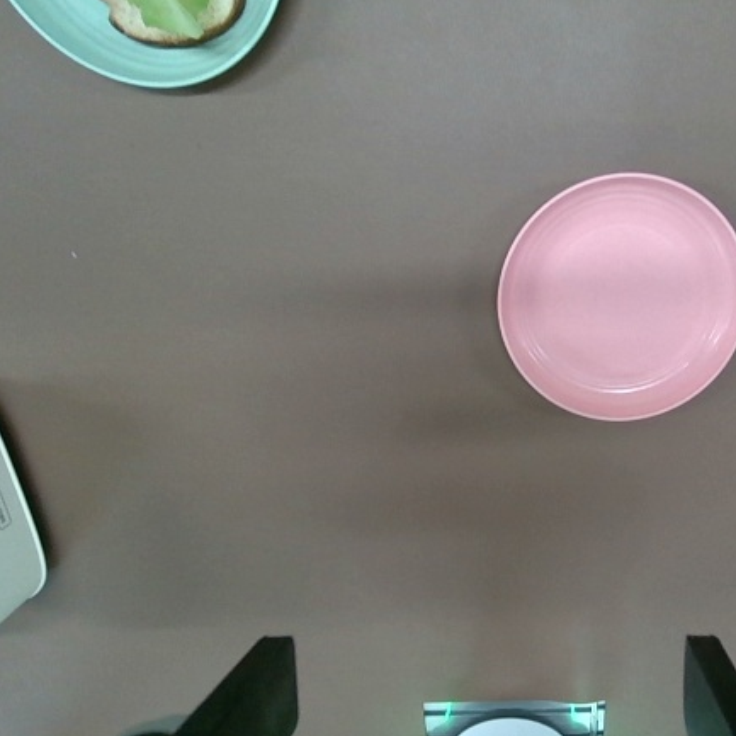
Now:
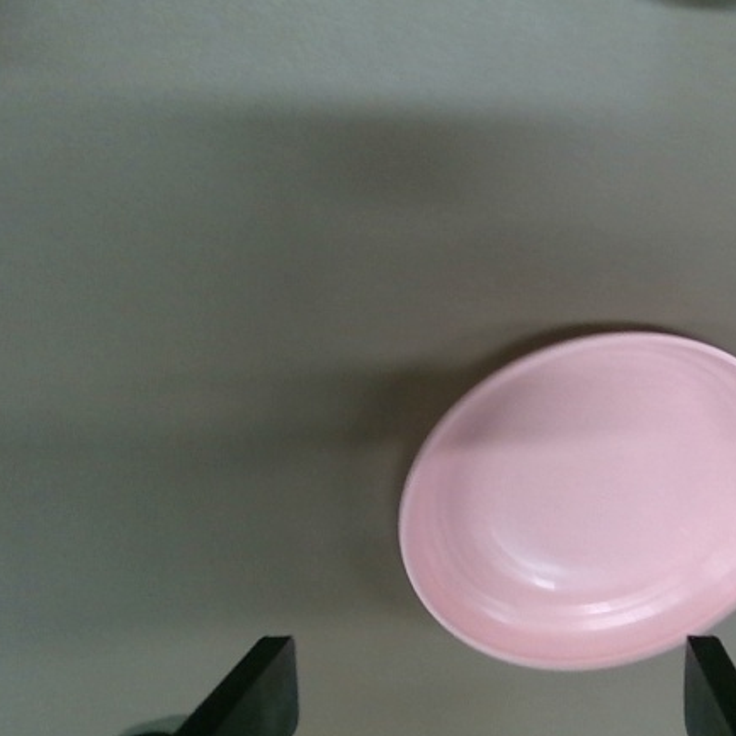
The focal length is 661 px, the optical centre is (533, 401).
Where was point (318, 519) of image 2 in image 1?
[452, 315]
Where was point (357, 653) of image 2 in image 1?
[474, 420]
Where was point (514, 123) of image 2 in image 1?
[554, 63]
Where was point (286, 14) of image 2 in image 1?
[439, 18]
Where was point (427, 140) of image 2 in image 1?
[509, 76]
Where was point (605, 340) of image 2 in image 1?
[614, 185]
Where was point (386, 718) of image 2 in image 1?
[493, 477]
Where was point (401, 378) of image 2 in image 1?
[499, 219]
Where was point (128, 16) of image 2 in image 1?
[368, 27]
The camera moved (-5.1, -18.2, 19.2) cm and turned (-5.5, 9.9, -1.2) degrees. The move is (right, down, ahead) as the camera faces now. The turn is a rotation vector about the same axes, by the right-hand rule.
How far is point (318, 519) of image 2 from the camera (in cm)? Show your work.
Same point in image 1: (452, 315)
Lens distortion: small
Corrected for the turn = (452, 315) rotated by (5.5, -9.9, 1.2) degrees = (332, 242)
Parallax in y = 242 - 519 = -277 px
Pixels from centre = 242 - 401 = -159 px
Depth = (focal length * move down - pixels from centre * move ahead) / parallax = (661 * (-18.2) - (-159) * 19.2) / (-277) = (-12030.2 - (-3052.8)) / (-277) = -8977.4 / (-277) = 32.4 cm
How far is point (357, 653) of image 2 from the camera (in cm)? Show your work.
Same point in image 1: (474, 420)
Lens distortion: small
Corrected for the turn = (474, 420) rotated by (5.5, -9.9, 1.2) degrees = (356, 353)
Parallax in y = 353 - 653 = -300 px
Pixels from centre = 353 - 401 = -48 px
Depth = (focal length * move down - pixels from centre * move ahead) / parallax = (661 * (-18.2) - (-48) * 19.2) / (-300) = (-12030.2 - (-921.6)) / (-300) = -11108.6 / (-300) = 37.0 cm
